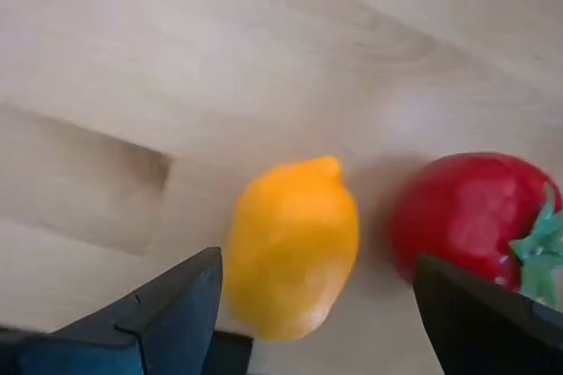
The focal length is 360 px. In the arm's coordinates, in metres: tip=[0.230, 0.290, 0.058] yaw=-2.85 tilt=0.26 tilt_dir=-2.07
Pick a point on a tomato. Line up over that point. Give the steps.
Tomato: at (470, 216)
Going straight down, the gripper lands at: (306, 242)
Error right in the image ~ 0.061 m
Error up in the image ~ 0.008 m
Image right, in the arm's axes = (cos(yaw), sin(yaw)) = (cos(-2.85), sin(-2.85)) = (-0.958, -0.287)
Image up, in the arm's axes = (-sin(yaw), cos(yaw)) = (0.287, -0.958)
Move = error right * image right + error up * image up = 0.061 * (-0.958, -0.287) + 0.008 * (0.287, -0.958) = (-0.056, -0.025) m
Target = tip + move = (0.230, 0.290) + (-0.056, -0.025) = (0.174, 0.265) m
Distance to move = sqrt((-0.056)**2 + (-0.025)**2) = 0.061 m
Lined up already (within 0.02 m)? 0.061 >= 0.02, so no
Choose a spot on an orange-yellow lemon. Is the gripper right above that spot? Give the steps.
Orange-yellow lemon: at (292, 261)
Going straight down, the gripper lands at: (306, 242)
Error right in the image ~ -0.005 m
Error up in the image ~ -0.008 m
Image right, in the arm's axes = (cos(yaw), sin(yaw)) = (cos(-2.85), sin(-2.85)) = (-0.958, -0.287)
Image up, in the arm's axes = (-sin(yaw), cos(yaw)) = (0.287, -0.958)
Move = error right * image right + error up * image up = -0.005 * (-0.958, -0.287) + (-0.008) * (0.287, -0.958) = (0.002, 0.009) m
Target = tip + move = (0.230, 0.290) + (0.002, 0.009) = (0.232, 0.299) m
Distance to move = sqrt(0.002**2 + 0.009**2) = 0.009 m
Lined up (within 0.02 m)? 0.009 < 0.02, so yes
